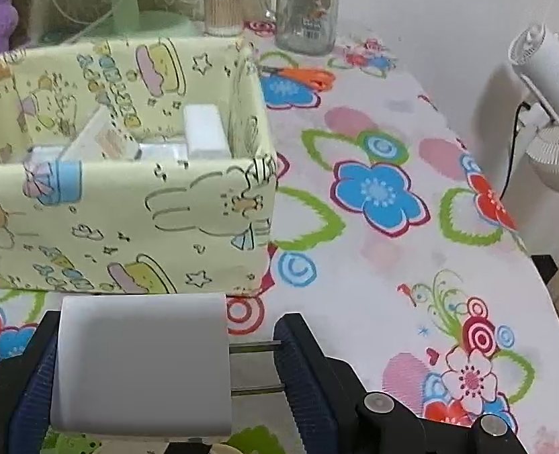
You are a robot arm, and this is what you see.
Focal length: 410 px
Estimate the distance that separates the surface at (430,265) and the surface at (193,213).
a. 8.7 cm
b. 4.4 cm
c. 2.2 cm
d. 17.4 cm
d

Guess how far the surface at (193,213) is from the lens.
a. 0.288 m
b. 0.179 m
b

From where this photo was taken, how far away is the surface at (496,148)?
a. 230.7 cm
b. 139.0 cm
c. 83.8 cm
c

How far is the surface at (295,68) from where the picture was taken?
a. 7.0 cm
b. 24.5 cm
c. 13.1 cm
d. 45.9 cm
d

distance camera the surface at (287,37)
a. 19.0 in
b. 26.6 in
a

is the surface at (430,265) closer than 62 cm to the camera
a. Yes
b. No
a

